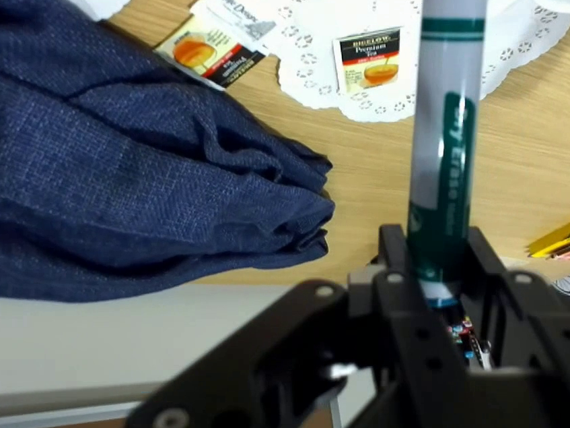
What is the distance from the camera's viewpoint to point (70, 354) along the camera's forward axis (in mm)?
747

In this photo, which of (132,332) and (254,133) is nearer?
(254,133)

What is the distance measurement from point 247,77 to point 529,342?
33.2 centimetres

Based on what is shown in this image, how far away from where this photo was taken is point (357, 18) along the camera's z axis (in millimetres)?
345

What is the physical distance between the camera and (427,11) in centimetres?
12.4

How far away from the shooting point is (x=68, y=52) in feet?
1.01

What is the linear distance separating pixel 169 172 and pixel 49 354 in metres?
0.49

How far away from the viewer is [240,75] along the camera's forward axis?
384 mm

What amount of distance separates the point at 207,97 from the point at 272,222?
0.628 feet

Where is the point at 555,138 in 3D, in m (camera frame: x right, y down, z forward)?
(0.313, -0.087, 0.540)

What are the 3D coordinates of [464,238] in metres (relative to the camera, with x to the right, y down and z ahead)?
(0.054, 0.007, 0.144)

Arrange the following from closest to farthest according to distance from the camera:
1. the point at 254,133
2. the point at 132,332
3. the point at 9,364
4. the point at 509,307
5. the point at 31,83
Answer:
the point at 509,307 → the point at 31,83 → the point at 254,133 → the point at 9,364 → the point at 132,332

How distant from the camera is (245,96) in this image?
412 millimetres

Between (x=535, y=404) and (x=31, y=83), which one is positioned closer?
(x=535, y=404)

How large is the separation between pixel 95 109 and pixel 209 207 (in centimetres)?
11.6

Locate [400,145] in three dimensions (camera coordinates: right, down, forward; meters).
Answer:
(0.122, -0.072, 0.514)

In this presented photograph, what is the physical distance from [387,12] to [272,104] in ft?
0.42

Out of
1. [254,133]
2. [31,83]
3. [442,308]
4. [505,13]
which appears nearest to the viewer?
[442,308]

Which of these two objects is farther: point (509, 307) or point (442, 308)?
point (442, 308)

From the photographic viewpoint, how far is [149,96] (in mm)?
342

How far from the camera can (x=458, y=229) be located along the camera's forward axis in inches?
5.57

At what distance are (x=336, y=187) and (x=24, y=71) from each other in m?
0.35

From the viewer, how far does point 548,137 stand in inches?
21.18
